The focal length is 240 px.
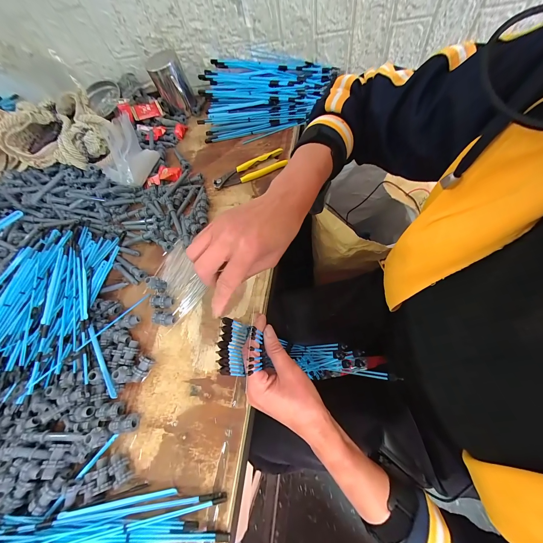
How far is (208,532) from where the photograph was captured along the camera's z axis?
28.6 cm

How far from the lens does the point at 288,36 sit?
550mm

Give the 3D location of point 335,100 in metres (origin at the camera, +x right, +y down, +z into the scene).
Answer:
(0.082, -0.220, 0.306)

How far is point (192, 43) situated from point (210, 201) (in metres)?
0.424

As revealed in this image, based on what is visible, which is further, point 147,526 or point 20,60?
point 20,60

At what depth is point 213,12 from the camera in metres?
0.533

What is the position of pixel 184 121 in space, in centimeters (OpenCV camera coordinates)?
(-23.3, -40.3, 63.9)

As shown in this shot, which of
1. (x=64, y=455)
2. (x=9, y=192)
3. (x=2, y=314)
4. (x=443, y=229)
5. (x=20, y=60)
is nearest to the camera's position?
(x=443, y=229)

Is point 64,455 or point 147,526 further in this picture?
point 64,455

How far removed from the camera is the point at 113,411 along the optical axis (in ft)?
1.163

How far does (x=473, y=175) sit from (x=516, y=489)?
23.9 centimetres

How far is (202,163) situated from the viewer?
0.564 meters

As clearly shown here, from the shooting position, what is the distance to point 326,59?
566 millimetres

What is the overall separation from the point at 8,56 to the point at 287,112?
2.745 ft

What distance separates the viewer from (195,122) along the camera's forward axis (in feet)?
2.070

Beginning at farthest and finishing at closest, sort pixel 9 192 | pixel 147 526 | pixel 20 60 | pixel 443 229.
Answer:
1. pixel 20 60
2. pixel 9 192
3. pixel 147 526
4. pixel 443 229

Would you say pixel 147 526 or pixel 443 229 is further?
pixel 147 526

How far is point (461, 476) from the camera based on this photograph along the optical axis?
0.352 meters

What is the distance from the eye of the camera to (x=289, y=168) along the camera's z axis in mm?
288

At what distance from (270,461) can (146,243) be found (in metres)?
0.470

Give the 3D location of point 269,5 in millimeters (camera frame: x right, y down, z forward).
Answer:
(-4, -584, 522)

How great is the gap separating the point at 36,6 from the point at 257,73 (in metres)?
0.537

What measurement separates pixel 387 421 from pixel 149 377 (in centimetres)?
38.6
